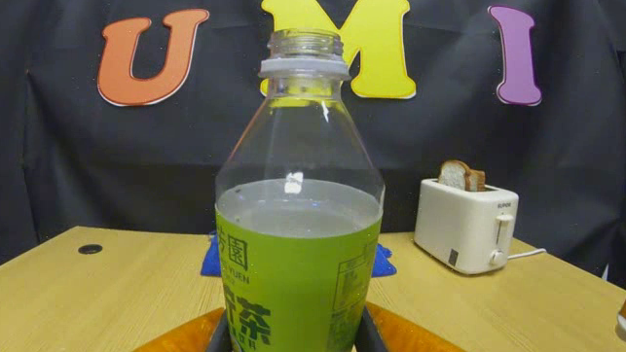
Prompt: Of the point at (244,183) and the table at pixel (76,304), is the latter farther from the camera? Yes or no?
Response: yes

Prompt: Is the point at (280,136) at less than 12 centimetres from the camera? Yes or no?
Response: yes

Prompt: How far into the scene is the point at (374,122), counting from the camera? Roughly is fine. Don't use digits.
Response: sixty-two centimetres

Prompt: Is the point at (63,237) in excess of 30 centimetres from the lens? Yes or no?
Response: yes

